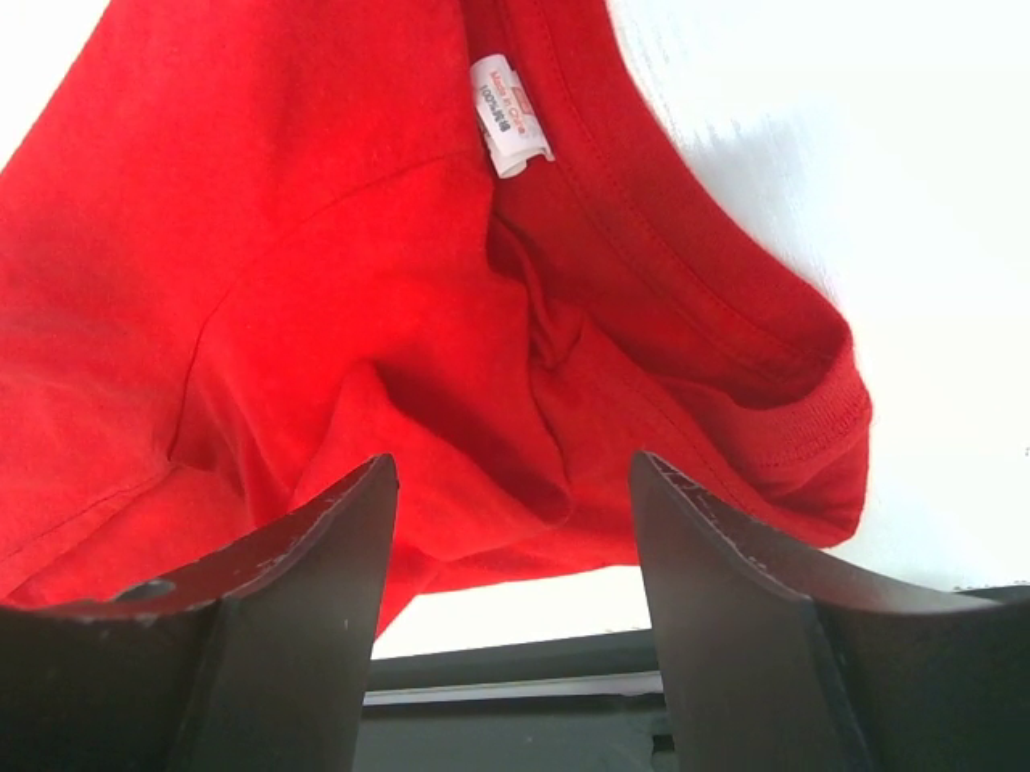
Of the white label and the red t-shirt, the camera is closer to the white label.
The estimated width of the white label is 0.5 inches.
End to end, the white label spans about 1.0 inches.
